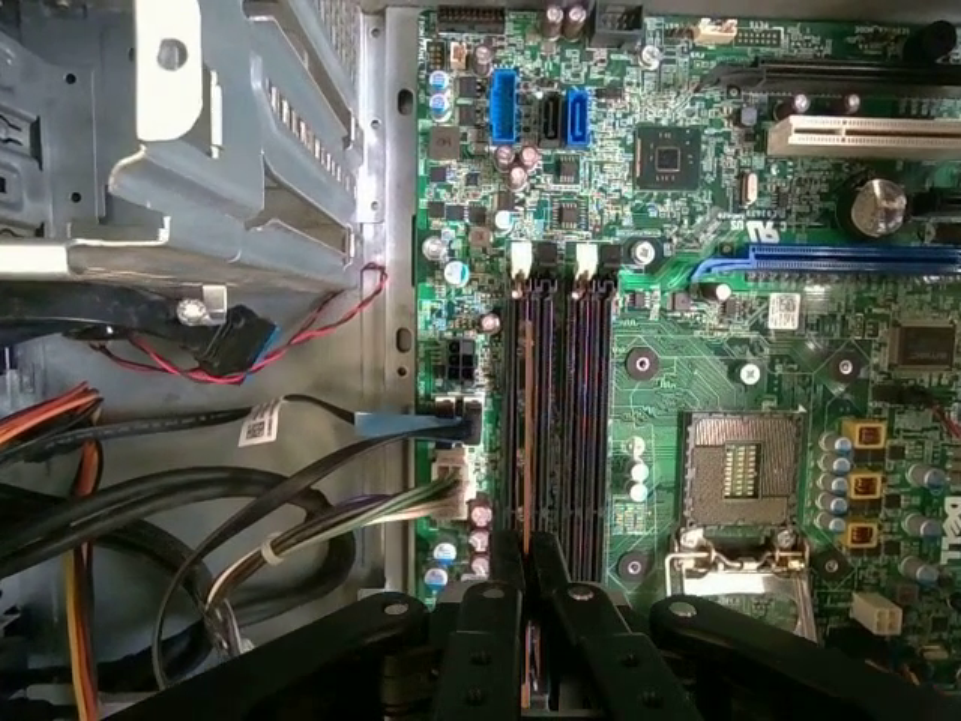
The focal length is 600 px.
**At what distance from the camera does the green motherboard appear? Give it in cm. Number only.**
20.9

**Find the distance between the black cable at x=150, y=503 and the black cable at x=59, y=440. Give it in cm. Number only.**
5.4

